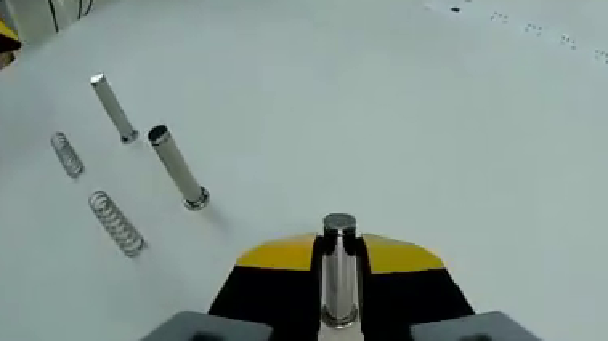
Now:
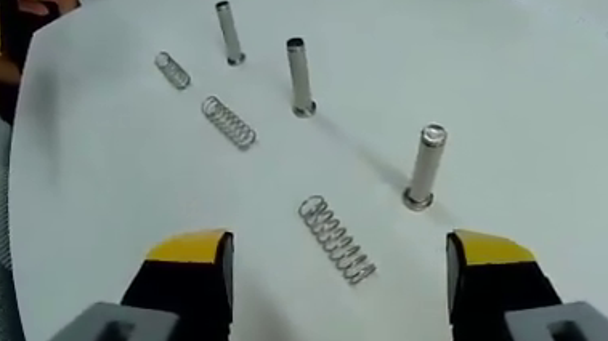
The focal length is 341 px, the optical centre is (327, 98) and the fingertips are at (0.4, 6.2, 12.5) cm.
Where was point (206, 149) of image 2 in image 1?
[98, 256]
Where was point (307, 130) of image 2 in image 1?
[197, 226]
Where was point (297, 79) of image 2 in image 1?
[175, 172]
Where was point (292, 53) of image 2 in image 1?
[159, 146]
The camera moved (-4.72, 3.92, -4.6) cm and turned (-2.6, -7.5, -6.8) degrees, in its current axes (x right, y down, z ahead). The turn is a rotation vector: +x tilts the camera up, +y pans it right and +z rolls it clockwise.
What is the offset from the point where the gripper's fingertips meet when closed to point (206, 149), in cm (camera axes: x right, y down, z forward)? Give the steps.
Same point in image 1: (98, 256)
Lens distortion: too large to triangulate
Depth by eye ~ 23.0 cm
Right of the camera ~ -8.6 cm
Down from the camera ~ 3.7 cm
Offset = (right, down, depth) - fingertips = (-8.6, 3.7, 23.0) - (0.4, 6.2, 12.5) = (-9.0, -2.5, 10.5) cm
Between the fingers? no
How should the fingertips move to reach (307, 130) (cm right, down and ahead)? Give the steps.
Same point in image 1: (197, 226)
Lens distortion: too large to triangulate
Depth by eye ~ 24.2 cm
Right of the camera = (x - centre x) * depth / focal length = (307 - 327) * 24.2 / 341 = -1.4 cm
Down from the camera = (y - centre y) * depth / focal length = (130 - 98) * 24.2 / 341 = 2.3 cm
Offset = (right, down, depth) - fingertips = (-1.4, 2.3, 24.2) - (0.4, 6.2, 12.5) = (-1.8, -3.9, 11.7) cm
Between the fingers? no
